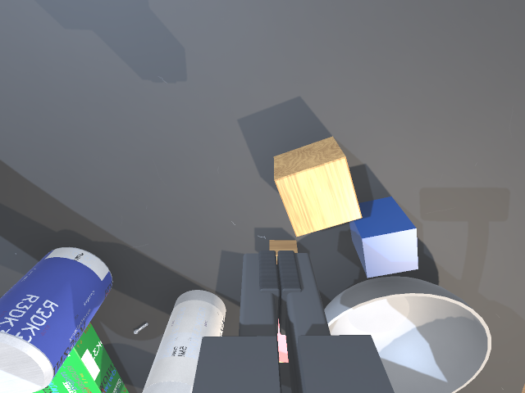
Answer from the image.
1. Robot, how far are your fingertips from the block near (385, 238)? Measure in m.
The distance from the fingertips to the block near (385, 238) is 0.123 meters.
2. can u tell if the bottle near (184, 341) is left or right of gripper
Measured against the claw, the bottle near (184, 341) lies left.
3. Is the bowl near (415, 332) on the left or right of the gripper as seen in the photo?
To grasp the bowl near (415, 332), the jaws have to slide right.
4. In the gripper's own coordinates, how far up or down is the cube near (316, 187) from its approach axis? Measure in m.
The end-effector-frame vertical offset from the gripper line to the cube near (316, 187) comes out to 0.011 meters up.
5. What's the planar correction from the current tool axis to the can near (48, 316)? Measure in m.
Getting the TCP in line with the can near (48, 316) takes 0.178 meters left and 0.094 meters down.
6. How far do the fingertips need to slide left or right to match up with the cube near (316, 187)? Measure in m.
I need to move sideways to line up with the cube near (316, 187), and the move is 0.034 meters right.
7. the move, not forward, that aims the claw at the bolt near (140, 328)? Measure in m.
Pointing the fingers straight at the bolt near (140, 328) calls for a shift of 0.148 meters left and 0.198 meters down.
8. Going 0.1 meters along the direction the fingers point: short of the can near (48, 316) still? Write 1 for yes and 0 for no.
0
